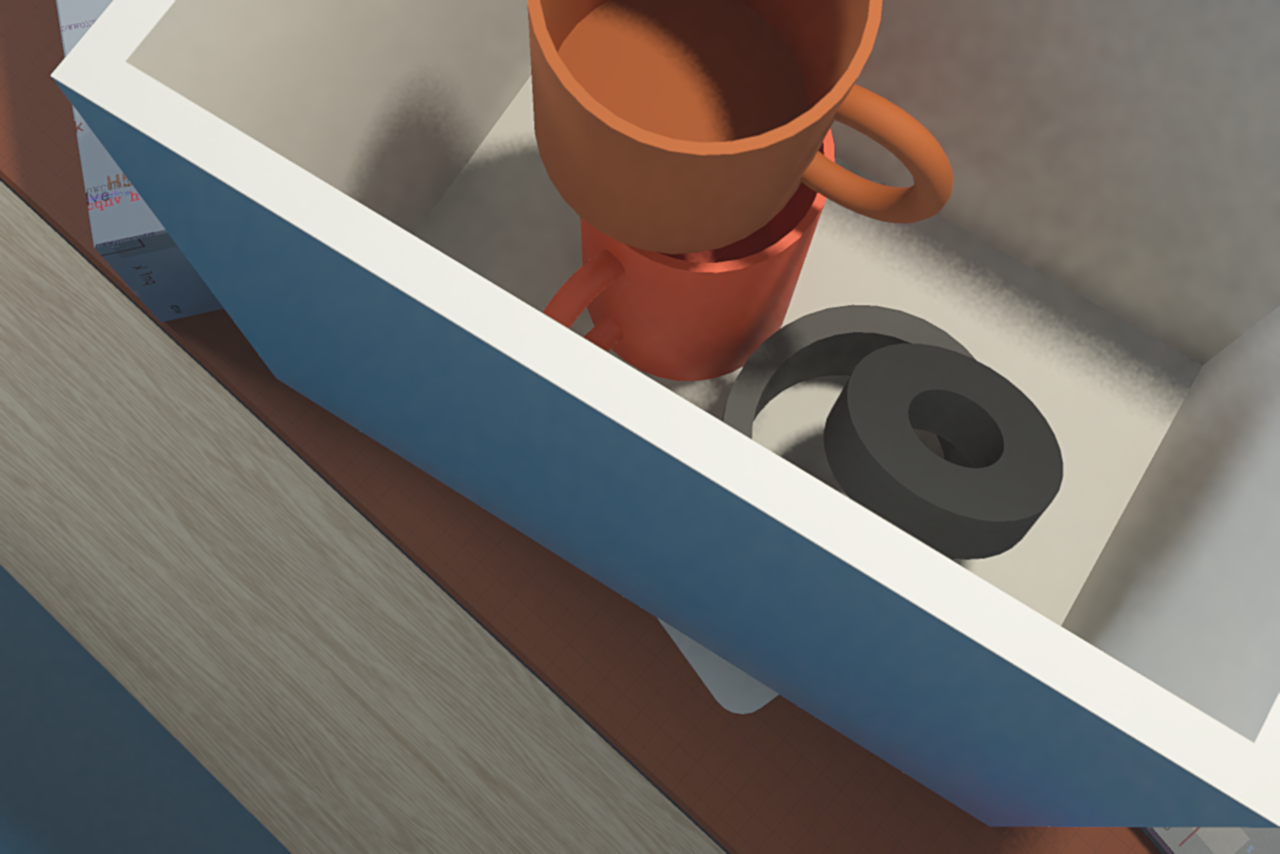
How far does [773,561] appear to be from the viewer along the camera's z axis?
32.4 cm

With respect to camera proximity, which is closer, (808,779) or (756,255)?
(756,255)

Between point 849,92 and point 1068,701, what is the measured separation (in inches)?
6.13

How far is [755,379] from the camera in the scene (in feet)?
1.556

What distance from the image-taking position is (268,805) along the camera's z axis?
4.171 feet

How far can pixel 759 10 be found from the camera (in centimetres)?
42.8

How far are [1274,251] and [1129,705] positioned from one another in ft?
0.733

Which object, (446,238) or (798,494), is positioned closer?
(798,494)

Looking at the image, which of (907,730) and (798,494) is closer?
(798,494)

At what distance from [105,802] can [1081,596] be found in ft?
2.215

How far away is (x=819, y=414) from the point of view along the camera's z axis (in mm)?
522

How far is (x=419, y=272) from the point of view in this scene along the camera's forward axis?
0.990 ft

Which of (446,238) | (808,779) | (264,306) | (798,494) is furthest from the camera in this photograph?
(446,238)

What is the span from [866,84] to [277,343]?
219mm

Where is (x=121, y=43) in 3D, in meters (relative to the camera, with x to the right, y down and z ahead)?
(-0.115, -0.085, 0.315)

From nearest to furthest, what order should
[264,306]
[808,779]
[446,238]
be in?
[264,306], [808,779], [446,238]

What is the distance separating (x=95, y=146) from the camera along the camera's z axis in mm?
469

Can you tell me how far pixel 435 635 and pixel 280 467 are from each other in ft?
0.727

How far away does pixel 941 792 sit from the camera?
0.481 meters

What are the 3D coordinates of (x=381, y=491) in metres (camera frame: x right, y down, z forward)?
(-0.094, 0.023, 0.513)

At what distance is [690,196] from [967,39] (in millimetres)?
131

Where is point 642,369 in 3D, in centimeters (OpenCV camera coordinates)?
(0.1, -2.1, 52.3)

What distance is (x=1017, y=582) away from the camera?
506 mm
